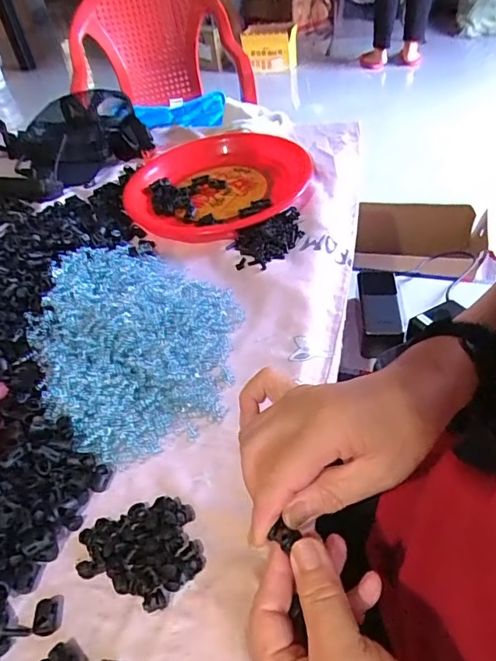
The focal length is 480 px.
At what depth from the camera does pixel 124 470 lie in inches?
15.46

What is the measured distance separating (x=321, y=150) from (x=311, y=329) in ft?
1.292

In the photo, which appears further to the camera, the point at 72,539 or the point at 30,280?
the point at 30,280

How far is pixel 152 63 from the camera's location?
165.0 cm

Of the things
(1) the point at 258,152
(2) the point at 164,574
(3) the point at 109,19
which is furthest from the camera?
(3) the point at 109,19

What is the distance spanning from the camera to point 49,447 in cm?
39.1

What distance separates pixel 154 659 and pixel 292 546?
4.62 inches

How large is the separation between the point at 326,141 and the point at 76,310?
0.507 meters

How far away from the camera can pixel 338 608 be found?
0.790 ft

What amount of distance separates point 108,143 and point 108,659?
0.744 meters

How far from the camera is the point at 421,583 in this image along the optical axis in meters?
0.352

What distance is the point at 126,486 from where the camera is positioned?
0.385 m

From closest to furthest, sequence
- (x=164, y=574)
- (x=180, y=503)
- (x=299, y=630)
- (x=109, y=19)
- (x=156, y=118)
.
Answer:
(x=299, y=630), (x=164, y=574), (x=180, y=503), (x=109, y=19), (x=156, y=118)

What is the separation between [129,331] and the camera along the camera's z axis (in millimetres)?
477

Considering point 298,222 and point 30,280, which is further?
point 298,222

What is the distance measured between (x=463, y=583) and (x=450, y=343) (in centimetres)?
16.6

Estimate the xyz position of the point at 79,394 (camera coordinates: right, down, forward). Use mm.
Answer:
(-152, 57, 436)

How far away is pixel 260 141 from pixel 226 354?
43.5 cm

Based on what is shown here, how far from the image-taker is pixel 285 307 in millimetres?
497

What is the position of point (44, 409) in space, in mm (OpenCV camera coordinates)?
(-180, 70, 428)

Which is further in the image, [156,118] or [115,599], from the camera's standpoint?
[156,118]

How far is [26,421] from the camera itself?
0.418 m

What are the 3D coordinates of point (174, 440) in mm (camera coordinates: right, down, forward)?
(-62, 93, 410)
